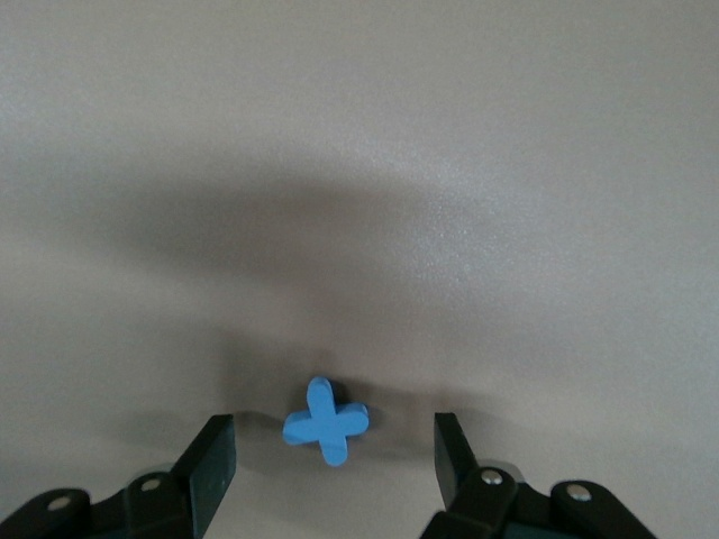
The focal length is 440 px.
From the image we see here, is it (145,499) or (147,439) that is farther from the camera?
(147,439)

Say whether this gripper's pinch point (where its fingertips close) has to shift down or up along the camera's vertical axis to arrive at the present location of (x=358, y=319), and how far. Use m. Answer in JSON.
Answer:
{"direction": "up", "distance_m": 0.043}

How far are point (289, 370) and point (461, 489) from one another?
7.1 cm

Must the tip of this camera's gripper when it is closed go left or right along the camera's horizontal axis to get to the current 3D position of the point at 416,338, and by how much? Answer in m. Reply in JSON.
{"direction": "right", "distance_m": 0.030}

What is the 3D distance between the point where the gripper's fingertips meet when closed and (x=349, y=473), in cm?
1.6

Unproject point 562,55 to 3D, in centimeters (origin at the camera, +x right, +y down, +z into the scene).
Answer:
(6.6, -7.2, 14.3)

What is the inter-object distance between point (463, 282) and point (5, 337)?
0.159 m

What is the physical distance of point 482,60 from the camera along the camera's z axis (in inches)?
5.60

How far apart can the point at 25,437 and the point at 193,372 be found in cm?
6.5

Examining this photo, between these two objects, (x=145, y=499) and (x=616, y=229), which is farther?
(x=616, y=229)

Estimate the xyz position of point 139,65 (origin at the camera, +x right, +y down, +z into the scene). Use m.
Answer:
(-0.072, -0.067, 0.140)

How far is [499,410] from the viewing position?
15.7cm

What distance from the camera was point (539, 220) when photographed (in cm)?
14.9

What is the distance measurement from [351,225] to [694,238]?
0.121 meters

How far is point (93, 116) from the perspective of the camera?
14.1 cm

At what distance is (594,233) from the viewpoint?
0.150m

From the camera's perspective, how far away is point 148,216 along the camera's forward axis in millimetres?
145

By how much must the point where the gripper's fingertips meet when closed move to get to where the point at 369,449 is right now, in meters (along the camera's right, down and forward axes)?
(0.013, 0.005, -0.007)

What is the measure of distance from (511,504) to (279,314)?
0.294 ft

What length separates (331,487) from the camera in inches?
6.23

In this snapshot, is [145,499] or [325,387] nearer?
[145,499]

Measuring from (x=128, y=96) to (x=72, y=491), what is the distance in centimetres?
11.7

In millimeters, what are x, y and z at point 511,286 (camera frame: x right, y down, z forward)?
(52, 5, 151)

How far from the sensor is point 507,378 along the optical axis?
155 mm

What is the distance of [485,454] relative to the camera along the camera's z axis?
15.8cm
